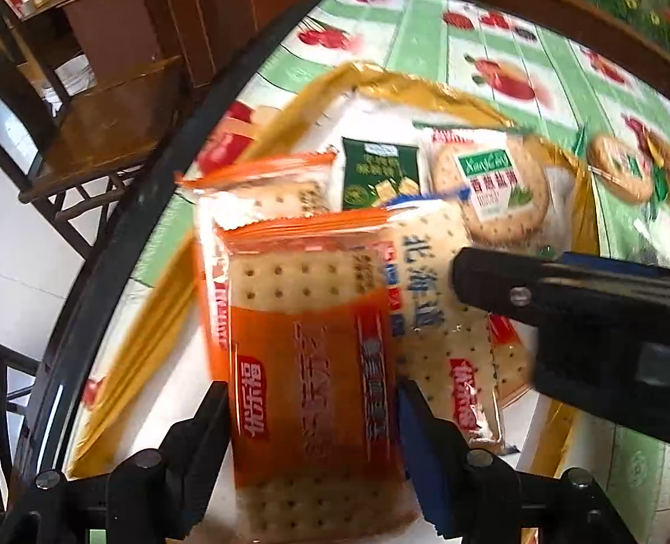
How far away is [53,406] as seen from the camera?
0.446 feet

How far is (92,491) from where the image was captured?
0.06 m

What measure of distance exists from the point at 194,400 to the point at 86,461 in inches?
2.31

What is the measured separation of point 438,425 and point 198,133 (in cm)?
22.4

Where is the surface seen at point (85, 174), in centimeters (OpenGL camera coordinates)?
(-50.1, 20.8, -58.3)

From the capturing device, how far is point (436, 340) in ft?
0.41

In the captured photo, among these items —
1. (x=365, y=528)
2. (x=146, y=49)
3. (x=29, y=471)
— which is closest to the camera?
(x=365, y=528)

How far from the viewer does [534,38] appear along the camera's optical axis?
36.3cm

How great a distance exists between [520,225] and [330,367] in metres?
0.14

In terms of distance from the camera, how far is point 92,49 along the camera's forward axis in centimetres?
96.1

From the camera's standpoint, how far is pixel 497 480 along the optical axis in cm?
6.1

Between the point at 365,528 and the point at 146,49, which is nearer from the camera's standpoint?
the point at 365,528

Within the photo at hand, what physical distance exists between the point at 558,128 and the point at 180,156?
0.31 metres

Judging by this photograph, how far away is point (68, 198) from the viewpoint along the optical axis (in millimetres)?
678

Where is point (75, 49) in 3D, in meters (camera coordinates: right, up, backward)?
(-1.239, 1.137, -1.158)

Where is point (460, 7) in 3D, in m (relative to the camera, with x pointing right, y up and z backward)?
(0.185, 0.382, -0.391)

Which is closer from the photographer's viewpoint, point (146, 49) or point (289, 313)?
point (289, 313)

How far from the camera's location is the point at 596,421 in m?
0.15

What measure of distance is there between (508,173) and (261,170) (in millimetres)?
137

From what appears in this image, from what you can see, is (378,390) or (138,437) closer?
(378,390)

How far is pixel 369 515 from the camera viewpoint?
0.09 metres

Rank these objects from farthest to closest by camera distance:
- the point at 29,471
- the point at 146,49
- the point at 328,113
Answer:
1. the point at 146,49
2. the point at 328,113
3. the point at 29,471

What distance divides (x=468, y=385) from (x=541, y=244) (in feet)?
0.36
